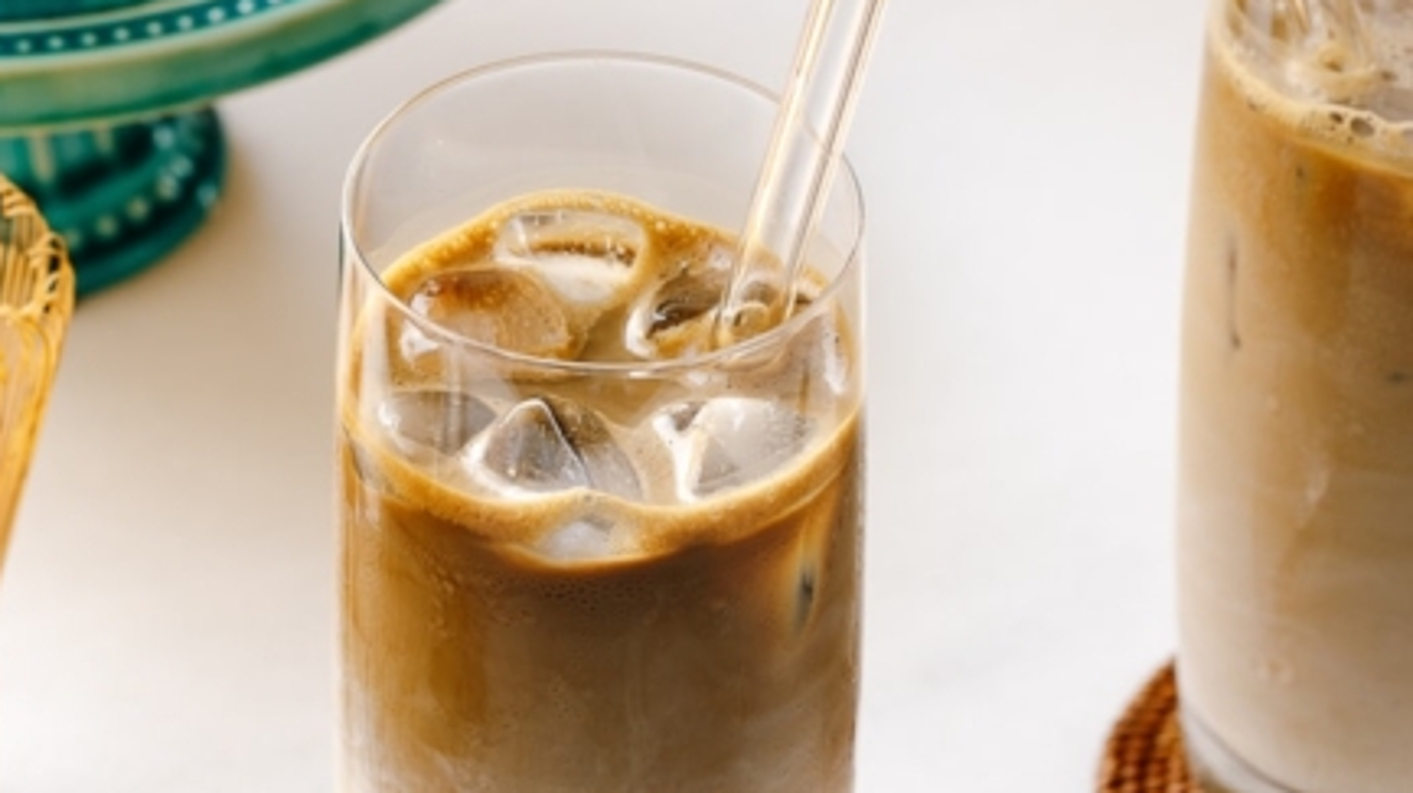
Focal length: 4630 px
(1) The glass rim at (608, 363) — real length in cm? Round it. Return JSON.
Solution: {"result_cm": 6}
